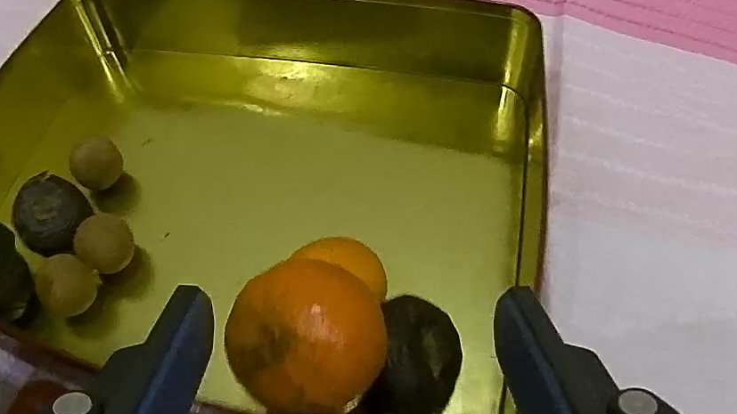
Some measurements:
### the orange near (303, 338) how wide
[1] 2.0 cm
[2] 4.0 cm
2

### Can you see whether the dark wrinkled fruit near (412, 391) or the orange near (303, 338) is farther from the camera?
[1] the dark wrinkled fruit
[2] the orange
1

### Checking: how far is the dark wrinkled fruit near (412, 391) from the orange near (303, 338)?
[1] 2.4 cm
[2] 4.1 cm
2

